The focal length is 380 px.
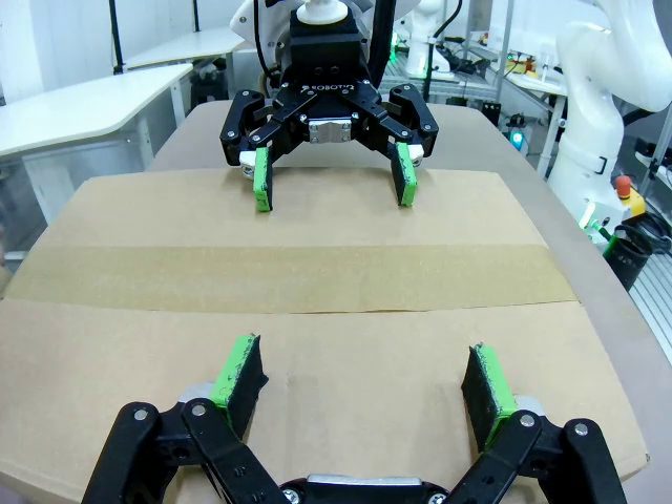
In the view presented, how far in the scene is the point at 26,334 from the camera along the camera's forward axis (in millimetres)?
144

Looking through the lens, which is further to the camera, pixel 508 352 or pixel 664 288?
pixel 664 288

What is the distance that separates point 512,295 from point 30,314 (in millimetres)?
250

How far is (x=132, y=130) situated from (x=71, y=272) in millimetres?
910

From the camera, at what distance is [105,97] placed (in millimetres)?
894

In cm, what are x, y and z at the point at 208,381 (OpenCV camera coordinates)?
(-4.9, 4.8, 13.7)

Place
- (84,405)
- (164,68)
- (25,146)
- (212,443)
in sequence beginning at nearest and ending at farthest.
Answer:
(212,443) < (84,405) < (25,146) < (164,68)

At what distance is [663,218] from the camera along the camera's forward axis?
65.4 cm

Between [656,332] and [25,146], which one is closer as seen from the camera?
[656,332]

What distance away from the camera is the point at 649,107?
401 millimetres

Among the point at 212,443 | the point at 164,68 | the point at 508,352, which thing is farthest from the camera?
the point at 164,68

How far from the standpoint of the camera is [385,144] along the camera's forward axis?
25.7 cm

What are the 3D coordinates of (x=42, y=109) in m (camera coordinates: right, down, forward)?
(-0.949, -0.478, 0.903)

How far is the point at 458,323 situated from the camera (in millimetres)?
161

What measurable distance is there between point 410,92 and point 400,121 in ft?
0.077

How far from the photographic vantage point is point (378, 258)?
0.644 ft

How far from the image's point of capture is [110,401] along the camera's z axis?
124 mm

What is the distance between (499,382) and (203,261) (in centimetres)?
15.1

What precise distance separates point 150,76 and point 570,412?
131.0 cm

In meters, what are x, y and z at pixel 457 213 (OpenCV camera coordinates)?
(0.077, -0.028, 0.233)

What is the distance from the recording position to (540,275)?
0.603 feet

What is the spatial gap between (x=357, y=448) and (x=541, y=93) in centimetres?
175.1
